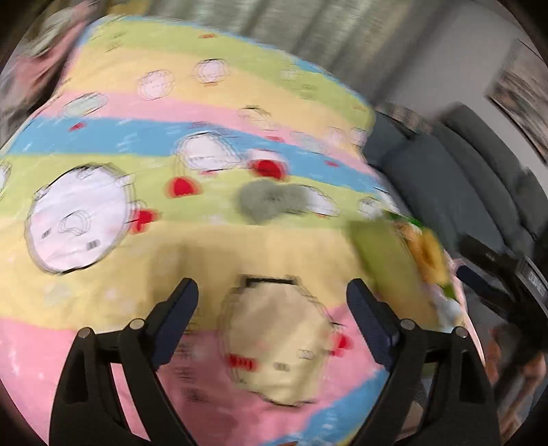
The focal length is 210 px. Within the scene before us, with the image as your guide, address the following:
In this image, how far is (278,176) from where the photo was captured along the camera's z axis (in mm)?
354

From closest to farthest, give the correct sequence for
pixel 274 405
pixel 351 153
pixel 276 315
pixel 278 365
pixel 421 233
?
pixel 274 405 < pixel 278 365 < pixel 276 315 < pixel 421 233 < pixel 351 153

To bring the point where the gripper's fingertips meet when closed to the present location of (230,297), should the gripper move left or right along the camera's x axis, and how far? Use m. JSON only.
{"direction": "left", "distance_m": 0.043}

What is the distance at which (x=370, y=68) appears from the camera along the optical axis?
36.42 inches

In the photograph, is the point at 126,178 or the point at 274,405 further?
the point at 126,178

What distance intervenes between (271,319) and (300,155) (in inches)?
14.75

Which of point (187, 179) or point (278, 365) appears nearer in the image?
point (278, 365)

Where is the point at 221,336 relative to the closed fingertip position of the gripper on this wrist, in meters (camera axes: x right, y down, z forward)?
(-0.048, 0.064, 0.035)

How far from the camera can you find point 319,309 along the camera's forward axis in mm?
231

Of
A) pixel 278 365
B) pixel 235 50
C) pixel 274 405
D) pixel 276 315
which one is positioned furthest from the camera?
pixel 235 50

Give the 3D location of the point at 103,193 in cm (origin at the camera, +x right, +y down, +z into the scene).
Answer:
(-20.3, -3.7, 18.6)

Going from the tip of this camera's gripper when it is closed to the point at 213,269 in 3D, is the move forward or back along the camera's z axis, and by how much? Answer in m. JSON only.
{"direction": "forward", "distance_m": 0.074}

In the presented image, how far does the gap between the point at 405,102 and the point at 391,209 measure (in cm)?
109.4

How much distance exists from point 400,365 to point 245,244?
0.689 ft

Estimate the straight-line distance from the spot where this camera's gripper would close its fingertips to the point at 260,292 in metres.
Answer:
0.092

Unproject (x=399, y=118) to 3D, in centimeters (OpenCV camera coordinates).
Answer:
(68.5, -58.2, 89.4)

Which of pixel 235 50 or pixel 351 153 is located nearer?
pixel 235 50

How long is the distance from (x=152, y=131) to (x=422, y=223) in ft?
3.035

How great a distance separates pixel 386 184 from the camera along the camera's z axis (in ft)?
2.599

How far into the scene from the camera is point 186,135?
0.319 meters

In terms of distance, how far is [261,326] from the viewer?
0.619 ft

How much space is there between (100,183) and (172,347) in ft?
0.765

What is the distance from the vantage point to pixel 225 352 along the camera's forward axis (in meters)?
0.156

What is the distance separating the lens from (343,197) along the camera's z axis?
0.432m

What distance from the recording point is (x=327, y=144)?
2.047 feet

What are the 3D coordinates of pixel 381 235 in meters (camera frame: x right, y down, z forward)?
(0.160, 0.015, 0.286)

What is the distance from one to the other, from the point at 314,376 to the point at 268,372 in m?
0.050
